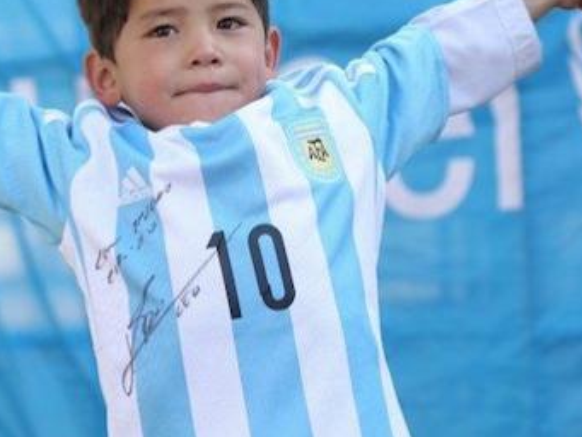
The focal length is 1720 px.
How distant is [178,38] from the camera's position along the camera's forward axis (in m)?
2.21

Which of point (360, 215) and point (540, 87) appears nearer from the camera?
point (360, 215)

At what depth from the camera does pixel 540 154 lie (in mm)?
3613

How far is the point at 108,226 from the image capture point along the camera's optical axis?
214 cm

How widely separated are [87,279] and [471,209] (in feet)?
5.32

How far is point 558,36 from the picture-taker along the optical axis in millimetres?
3557

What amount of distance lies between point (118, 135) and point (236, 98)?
0.52ft

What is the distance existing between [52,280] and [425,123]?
2.00 meters

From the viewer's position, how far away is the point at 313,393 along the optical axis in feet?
6.78

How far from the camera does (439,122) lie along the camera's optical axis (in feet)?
7.73

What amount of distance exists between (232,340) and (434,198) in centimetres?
169

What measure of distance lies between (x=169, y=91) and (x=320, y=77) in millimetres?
217

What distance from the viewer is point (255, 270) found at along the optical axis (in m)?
2.07

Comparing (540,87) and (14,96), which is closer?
(14,96)

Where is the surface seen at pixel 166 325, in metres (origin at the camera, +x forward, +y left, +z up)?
(2.09, 0.15, -0.13)

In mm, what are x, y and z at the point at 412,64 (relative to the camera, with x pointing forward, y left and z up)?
(2329, -164, 208)

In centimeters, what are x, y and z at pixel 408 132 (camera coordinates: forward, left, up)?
(231, -16, 12)

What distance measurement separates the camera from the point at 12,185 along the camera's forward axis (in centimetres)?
218

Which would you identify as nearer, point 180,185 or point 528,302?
point 180,185

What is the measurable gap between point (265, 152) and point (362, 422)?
1.15 feet

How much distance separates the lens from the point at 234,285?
2070mm
